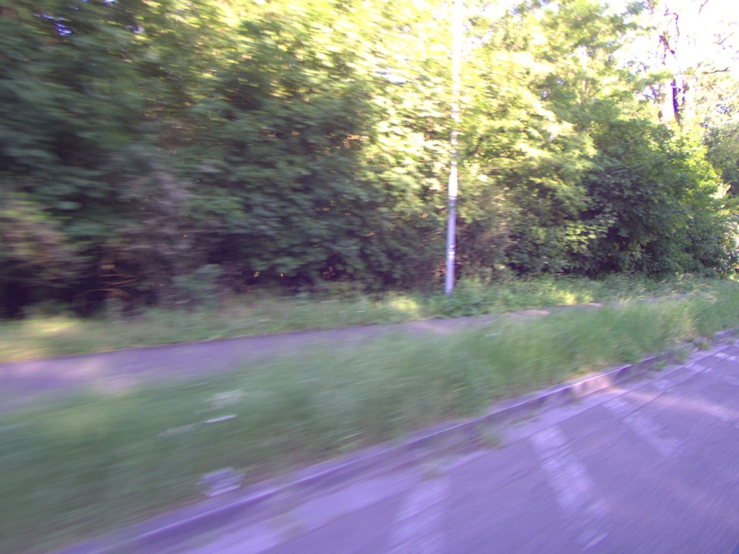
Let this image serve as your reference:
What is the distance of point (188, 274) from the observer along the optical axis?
843cm

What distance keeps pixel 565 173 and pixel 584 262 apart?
5.95 metres

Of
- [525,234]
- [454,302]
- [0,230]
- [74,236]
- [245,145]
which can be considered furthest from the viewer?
[525,234]

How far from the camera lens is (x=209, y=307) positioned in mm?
8389

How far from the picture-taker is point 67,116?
7236mm

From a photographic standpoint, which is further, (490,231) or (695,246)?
(695,246)

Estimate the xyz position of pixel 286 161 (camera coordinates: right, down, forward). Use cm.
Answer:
(-154, -205, 947)

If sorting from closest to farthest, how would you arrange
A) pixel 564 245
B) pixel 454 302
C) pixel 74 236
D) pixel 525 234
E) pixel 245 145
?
pixel 74 236
pixel 245 145
pixel 454 302
pixel 525 234
pixel 564 245

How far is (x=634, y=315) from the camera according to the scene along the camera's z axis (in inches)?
325

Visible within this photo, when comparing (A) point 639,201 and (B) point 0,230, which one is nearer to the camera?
(B) point 0,230

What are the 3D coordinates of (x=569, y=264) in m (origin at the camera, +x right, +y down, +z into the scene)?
(7.07, -0.44, 18.24)

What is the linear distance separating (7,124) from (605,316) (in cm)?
901

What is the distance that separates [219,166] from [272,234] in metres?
1.56

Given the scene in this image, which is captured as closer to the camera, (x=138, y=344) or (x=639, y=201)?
(x=138, y=344)

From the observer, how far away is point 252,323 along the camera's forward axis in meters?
8.42

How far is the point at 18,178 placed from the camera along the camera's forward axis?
6963 millimetres

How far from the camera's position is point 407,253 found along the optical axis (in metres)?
12.6

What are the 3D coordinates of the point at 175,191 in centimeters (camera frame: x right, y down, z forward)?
(-344, -147, 907)

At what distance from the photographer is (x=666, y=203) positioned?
64.3ft

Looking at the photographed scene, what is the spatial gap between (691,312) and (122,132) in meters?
10.8

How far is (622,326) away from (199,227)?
6771 mm

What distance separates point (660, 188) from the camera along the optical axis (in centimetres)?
1722

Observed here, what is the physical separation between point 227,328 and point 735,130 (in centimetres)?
5302
